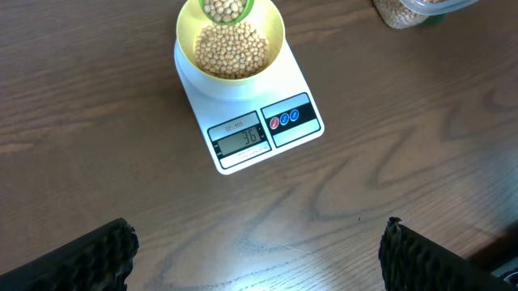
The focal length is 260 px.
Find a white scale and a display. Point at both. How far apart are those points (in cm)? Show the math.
White scale: pixel (257, 116), depth ~ 33.6 cm
Display: pixel (247, 137), depth ~ 33.3 cm
Difference in the image plane ~ 3.0 cm
Depth difference = 33.6 - 33.3 = 0.3 cm
Total distance = sqrt(difference in the image plane**2 + depth difference**2) = sqrt(3.0**2 + 0.3**2) = 3.0 cm
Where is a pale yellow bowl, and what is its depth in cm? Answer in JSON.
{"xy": [265, 18], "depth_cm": 31.5}
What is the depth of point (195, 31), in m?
0.315
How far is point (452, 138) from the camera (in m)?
0.384
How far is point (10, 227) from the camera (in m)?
0.301
